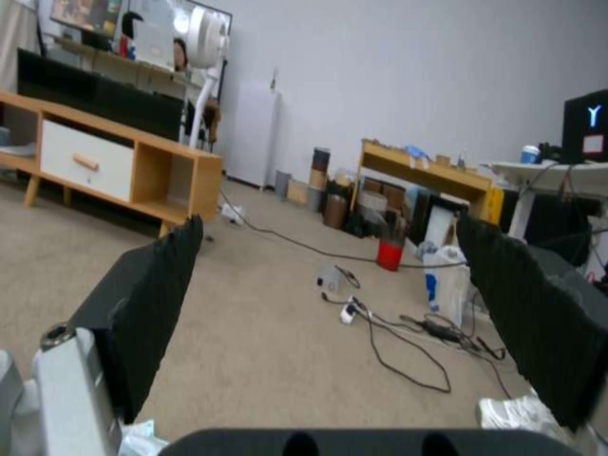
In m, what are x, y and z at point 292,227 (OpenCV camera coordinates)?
(-0.113, 0.010, 2.730)

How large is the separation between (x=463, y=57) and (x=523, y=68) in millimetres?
793

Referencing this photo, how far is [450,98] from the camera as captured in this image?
4.237 m

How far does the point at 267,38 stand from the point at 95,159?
3424mm

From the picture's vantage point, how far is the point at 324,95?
171.30 inches

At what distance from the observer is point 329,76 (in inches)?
169.98

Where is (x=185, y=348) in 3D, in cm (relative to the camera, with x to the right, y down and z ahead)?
(-35.5, 27.3, 91.2)

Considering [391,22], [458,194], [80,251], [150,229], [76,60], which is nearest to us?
[80,251]

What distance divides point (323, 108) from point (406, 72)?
1.189 meters

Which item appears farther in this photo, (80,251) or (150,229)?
(150,229)

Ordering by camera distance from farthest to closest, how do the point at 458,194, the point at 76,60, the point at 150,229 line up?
the point at 458,194
the point at 76,60
the point at 150,229

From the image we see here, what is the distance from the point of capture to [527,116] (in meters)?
4.190

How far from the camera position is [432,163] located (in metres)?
3.158

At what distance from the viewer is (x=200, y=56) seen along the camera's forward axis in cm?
189.6

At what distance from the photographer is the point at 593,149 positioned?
1317mm

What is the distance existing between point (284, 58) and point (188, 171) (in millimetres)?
3122

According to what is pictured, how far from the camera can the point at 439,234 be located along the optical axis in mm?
3277

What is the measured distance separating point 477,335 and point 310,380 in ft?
3.819

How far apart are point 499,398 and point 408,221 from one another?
3.002 metres

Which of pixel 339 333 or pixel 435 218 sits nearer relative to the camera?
pixel 339 333

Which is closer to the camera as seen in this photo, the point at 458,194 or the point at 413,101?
the point at 458,194

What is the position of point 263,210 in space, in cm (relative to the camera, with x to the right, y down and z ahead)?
(-40.7, -11.5, 305.2)

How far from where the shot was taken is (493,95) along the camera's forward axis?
4.192 metres
